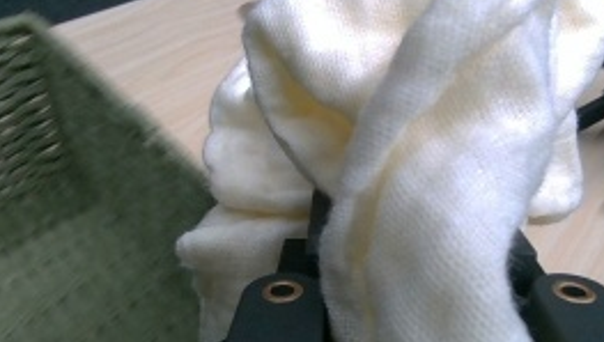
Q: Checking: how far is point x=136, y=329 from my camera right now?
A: ~28.3 centimetres
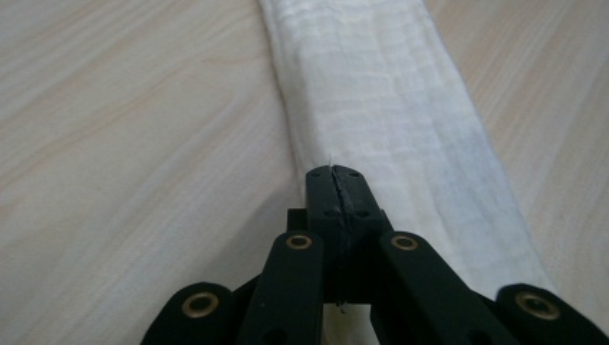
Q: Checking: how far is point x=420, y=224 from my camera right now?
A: ~9.9 centimetres
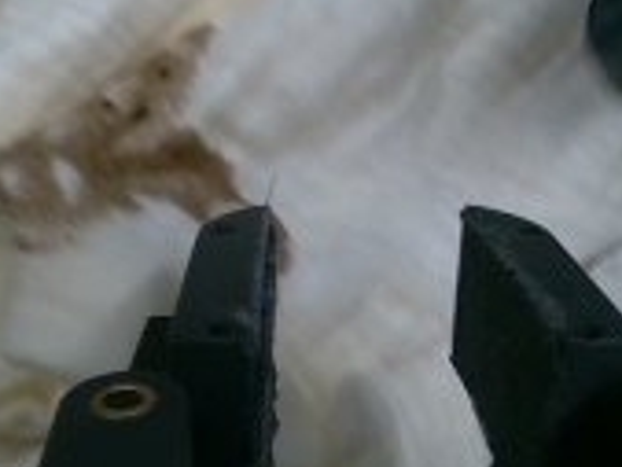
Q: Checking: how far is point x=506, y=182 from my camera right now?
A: ~17.6 centimetres
